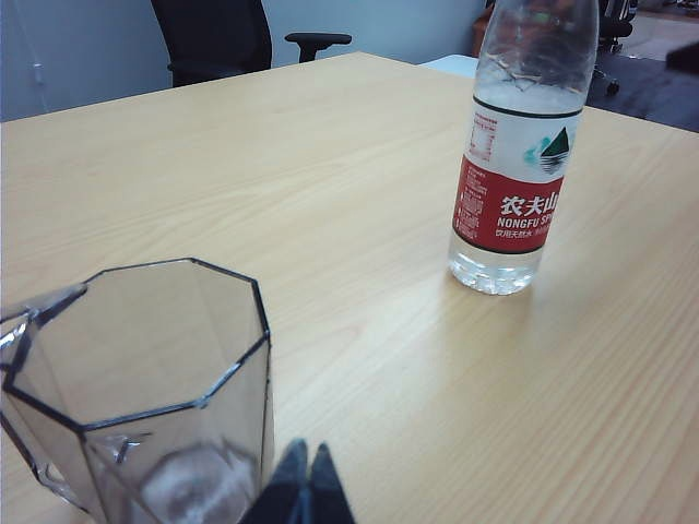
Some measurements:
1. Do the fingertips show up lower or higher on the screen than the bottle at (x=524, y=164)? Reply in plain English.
In the image, the fingertips appear lower than the bottle at (x=524, y=164).
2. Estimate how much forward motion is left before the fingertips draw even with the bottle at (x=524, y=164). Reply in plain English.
Projected onto the approach axis, the distance from the fingertips to the bottle at (x=524, y=164) comes to 219 mm.
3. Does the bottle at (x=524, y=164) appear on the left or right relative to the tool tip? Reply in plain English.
The lateral correction needed for the bottle at (x=524, y=164) is to the right.
